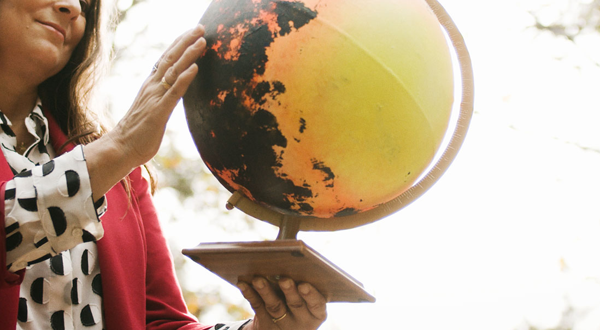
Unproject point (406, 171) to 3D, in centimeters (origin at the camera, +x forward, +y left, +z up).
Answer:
(183, -26, -2)

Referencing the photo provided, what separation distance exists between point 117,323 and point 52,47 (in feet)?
2.75

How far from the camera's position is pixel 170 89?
5.76 ft

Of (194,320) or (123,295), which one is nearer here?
(123,295)

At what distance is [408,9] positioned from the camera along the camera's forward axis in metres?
1.83

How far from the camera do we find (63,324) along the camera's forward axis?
1940 mm

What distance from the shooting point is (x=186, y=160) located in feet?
28.5

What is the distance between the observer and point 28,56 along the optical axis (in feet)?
7.09

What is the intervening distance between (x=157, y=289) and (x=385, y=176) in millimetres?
1072

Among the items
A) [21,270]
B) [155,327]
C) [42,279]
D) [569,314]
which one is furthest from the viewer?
[569,314]

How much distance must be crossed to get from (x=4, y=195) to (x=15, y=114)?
0.81 meters

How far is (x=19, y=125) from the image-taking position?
230cm

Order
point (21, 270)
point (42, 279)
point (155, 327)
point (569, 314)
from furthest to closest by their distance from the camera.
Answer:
1. point (569, 314)
2. point (155, 327)
3. point (42, 279)
4. point (21, 270)

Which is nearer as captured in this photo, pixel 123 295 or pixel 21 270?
pixel 21 270

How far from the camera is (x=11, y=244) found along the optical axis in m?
1.56

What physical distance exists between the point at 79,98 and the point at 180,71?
0.91 meters

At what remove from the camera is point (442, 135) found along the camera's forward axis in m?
1.91

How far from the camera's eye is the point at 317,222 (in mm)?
1988

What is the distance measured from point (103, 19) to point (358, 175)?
4.31 feet

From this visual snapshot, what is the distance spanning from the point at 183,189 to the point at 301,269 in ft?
22.6

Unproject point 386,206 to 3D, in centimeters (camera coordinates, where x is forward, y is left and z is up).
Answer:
(201, -23, -11)

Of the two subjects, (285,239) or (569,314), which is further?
(569,314)

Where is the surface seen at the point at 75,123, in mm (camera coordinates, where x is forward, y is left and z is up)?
(2454, 765, 140)
